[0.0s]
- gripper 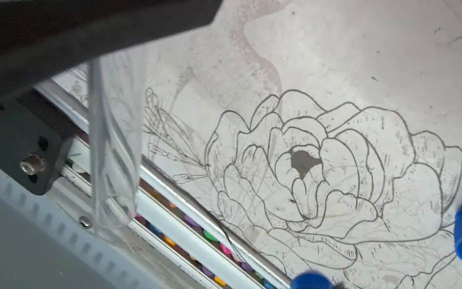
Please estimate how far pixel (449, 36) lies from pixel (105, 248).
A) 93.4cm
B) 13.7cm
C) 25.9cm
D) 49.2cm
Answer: C)
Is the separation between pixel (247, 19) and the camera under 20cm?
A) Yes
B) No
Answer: A)
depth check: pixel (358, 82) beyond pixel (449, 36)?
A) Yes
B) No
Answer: A)
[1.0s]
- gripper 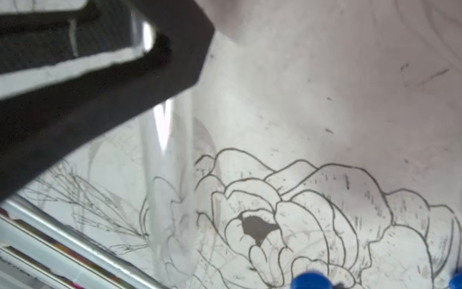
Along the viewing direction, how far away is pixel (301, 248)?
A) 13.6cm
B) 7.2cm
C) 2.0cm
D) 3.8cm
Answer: A)
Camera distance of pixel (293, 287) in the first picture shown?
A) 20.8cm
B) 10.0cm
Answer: B)
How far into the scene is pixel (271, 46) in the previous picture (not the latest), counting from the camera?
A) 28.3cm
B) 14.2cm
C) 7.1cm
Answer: B)
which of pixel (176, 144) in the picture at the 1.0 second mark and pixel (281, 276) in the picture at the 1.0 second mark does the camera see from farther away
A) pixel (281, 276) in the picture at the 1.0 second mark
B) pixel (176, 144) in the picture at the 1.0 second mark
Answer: A)
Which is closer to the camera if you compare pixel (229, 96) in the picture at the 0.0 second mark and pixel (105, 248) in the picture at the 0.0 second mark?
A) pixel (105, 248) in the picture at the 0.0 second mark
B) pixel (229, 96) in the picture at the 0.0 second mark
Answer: B)
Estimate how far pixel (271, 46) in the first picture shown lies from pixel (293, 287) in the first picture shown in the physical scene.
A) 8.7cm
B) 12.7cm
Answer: A)
